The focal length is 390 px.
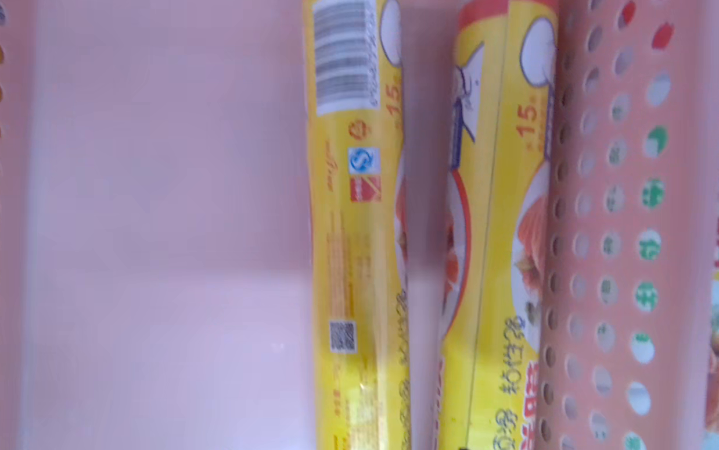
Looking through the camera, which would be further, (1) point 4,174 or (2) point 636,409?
(1) point 4,174

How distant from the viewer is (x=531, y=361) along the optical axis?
155mm

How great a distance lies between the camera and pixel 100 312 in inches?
6.86

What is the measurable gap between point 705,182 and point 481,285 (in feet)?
0.235

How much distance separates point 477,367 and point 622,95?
10.4cm

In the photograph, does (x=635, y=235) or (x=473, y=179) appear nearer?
(x=635, y=235)

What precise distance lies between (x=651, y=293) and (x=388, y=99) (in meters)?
0.106

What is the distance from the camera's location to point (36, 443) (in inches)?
6.67

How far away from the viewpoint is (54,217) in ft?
0.575

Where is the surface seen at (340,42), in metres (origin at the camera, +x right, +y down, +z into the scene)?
(-0.008, -0.063, 0.151)

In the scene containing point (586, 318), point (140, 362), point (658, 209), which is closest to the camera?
point (658, 209)

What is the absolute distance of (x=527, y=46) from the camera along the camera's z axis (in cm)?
15.5

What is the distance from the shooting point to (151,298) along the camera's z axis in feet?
0.578

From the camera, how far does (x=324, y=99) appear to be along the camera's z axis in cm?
15.2

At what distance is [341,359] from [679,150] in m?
0.124

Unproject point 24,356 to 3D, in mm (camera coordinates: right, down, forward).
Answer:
(-155, 57, 171)

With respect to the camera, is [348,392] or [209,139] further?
[209,139]

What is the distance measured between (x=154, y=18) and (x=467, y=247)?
0.169 metres

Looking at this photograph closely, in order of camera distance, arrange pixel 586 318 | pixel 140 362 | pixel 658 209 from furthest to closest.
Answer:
pixel 140 362
pixel 586 318
pixel 658 209

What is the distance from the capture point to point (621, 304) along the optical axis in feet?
0.442

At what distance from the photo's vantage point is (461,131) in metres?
0.160

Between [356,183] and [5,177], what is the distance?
152 millimetres

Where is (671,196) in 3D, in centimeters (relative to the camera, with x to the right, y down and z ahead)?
(9.3, -0.7, 12.1)
